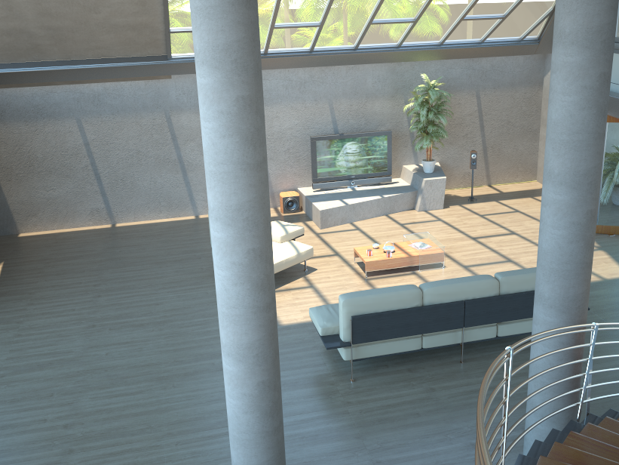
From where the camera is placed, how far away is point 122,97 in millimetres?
11764

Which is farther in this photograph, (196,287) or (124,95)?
(124,95)

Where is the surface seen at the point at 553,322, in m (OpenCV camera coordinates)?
(1.77, 0.65, 4.82)

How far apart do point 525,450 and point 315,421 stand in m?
1.97

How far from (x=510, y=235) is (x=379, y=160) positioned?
118 inches

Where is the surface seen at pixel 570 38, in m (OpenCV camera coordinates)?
(1.66, -1.23, 4.19)

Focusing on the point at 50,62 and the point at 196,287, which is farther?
the point at 50,62

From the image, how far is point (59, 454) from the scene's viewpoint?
6095 mm

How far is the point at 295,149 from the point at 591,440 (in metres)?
9.14

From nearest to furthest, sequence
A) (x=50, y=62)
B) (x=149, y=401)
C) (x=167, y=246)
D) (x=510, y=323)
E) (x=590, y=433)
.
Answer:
(x=590, y=433) → (x=149, y=401) → (x=510, y=323) → (x=50, y=62) → (x=167, y=246)

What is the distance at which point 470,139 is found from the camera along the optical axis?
1346 centimetres

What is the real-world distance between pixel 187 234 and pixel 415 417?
21.1 ft

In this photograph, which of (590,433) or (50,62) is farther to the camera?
(50,62)

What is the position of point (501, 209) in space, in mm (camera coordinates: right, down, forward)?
(3560, -428, 12342)

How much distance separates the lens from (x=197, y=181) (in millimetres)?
12520

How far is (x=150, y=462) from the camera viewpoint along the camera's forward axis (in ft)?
19.5

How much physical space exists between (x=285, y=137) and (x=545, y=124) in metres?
5.34

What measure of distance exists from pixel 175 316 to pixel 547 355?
559cm

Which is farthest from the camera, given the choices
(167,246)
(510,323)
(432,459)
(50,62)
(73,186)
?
(73,186)

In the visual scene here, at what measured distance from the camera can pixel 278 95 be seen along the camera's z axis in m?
12.3

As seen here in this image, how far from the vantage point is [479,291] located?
23.2ft

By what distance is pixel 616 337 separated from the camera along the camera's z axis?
7.64m

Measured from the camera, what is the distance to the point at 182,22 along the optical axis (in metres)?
9.49
